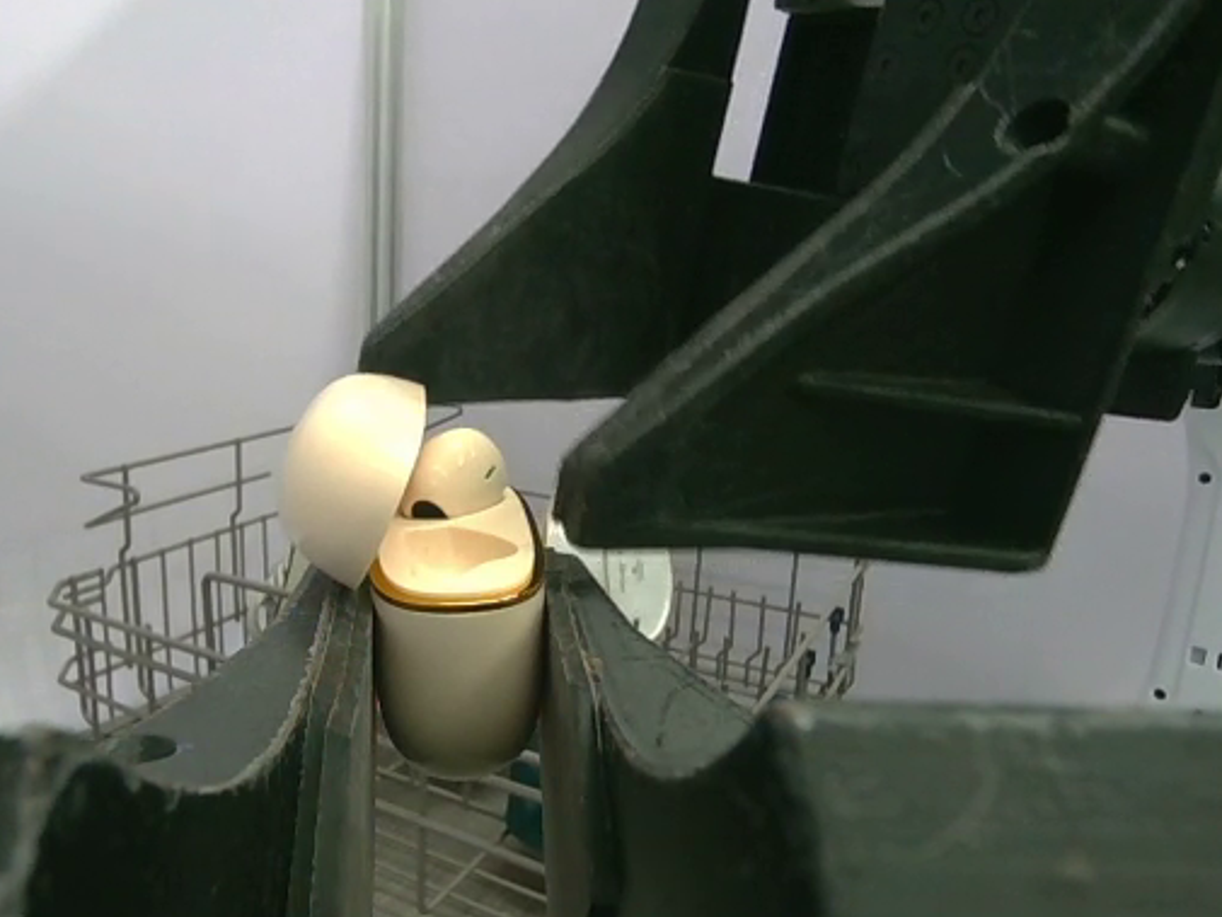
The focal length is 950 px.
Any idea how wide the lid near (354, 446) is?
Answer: 1.5 cm
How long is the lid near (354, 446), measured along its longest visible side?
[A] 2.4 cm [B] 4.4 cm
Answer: [A] 2.4 cm
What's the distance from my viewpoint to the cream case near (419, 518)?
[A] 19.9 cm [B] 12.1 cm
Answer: [B] 12.1 cm
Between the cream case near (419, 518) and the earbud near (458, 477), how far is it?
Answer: 0.7 cm
